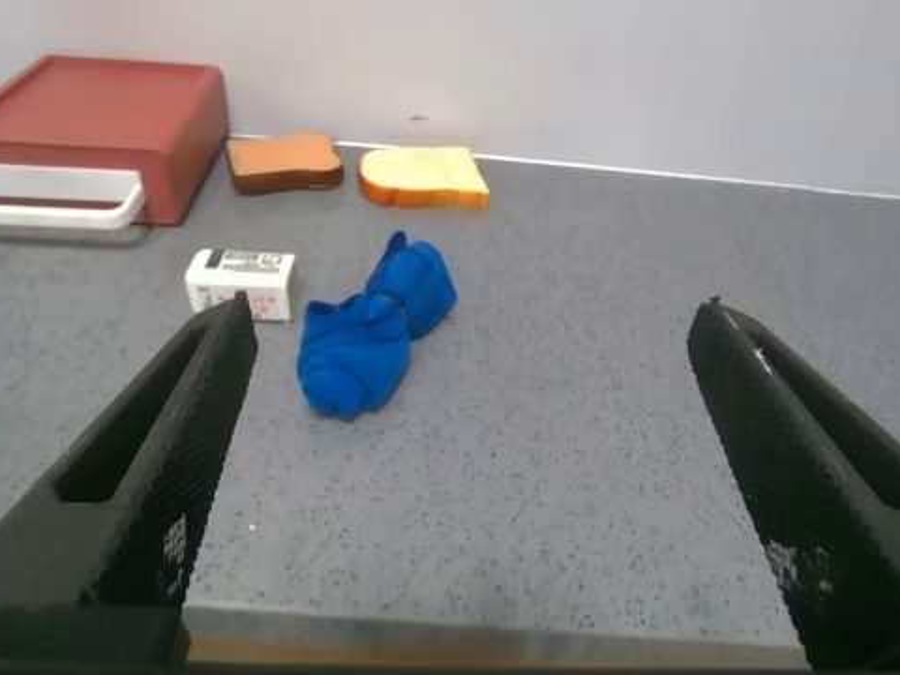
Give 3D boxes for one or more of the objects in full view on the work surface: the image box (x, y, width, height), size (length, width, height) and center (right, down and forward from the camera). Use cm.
1. blue cloth: [298, 294, 113, 126]; [8.2, 6.6, 6.1]; [-6.6, 1.7, 41.7] cm

